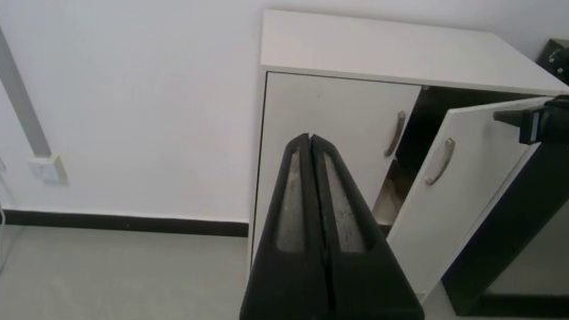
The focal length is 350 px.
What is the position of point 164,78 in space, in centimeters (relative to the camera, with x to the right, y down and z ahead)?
(-28.7, -19.4, 82.5)

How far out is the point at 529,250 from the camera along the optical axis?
2.785 ft

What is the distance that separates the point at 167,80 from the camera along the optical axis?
32.56 inches

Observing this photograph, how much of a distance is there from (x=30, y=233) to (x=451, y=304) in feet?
4.46

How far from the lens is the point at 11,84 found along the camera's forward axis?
2.623 ft

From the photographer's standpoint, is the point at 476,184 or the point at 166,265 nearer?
the point at 476,184

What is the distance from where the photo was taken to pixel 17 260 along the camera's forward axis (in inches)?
40.63

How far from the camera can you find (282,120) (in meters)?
0.56

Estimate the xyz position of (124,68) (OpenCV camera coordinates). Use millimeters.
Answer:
(-375, -214, 804)

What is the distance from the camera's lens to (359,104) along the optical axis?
558 mm

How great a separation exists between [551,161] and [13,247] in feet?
4.88

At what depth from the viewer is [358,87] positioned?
1.767 feet

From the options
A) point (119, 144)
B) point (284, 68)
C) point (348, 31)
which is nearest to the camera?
point (284, 68)

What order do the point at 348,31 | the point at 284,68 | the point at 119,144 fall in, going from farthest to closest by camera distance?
1. the point at 119,144
2. the point at 348,31
3. the point at 284,68

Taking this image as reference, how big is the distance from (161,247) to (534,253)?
105.3cm

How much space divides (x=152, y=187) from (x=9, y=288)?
0.49 m

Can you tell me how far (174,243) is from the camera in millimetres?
1124

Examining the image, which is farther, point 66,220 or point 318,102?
point 66,220

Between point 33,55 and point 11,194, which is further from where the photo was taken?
point 11,194

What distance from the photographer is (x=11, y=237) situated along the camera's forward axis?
1.08 m

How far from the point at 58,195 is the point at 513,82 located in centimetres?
120.0

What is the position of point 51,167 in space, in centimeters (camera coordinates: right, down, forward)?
(-64.8, 2.2, 94.8)

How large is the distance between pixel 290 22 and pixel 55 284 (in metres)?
0.98
